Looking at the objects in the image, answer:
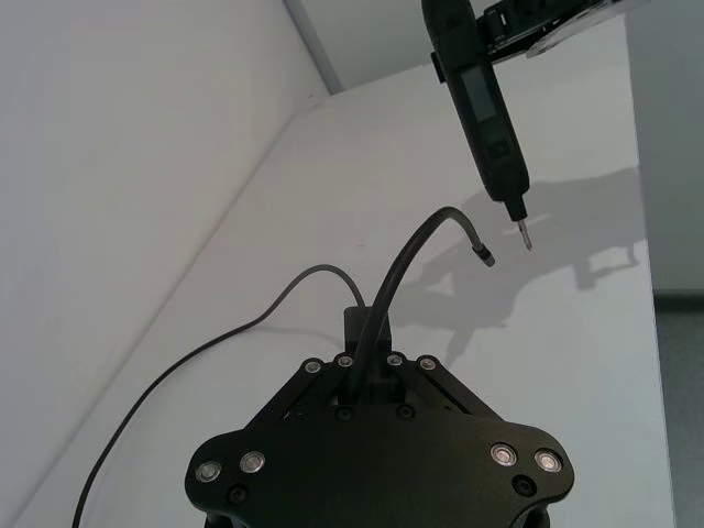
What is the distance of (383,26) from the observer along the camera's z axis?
0.773 meters

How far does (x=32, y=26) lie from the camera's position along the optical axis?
44.7cm

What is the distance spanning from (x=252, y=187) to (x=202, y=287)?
21.2 cm

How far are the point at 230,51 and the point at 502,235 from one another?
1.927 ft

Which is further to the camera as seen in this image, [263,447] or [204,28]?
[204,28]

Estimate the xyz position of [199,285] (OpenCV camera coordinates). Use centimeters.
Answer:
(-18.6, 2.4, 53.0)

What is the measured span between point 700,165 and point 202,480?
3.334 feet

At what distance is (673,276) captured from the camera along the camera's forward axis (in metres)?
0.985

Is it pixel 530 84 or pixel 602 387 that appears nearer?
pixel 602 387

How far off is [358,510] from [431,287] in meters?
0.283

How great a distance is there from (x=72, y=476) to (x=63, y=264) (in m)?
0.206

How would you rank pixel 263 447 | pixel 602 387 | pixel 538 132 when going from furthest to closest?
pixel 538 132
pixel 602 387
pixel 263 447

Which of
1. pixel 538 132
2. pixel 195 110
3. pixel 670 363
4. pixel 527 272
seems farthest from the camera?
pixel 670 363

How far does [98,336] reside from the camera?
0.469 m

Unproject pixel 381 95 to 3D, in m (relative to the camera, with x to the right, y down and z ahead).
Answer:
(0.051, -0.287, 0.725)

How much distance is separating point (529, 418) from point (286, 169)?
0.517 metres

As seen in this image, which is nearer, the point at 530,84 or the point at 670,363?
the point at 530,84

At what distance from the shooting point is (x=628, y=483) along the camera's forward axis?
0.211 m

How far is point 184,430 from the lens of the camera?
363 mm

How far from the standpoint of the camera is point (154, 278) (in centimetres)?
55.0

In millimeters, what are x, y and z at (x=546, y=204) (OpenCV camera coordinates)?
(170, -54, 375)

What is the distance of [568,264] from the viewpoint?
322mm

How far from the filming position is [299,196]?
0.585m
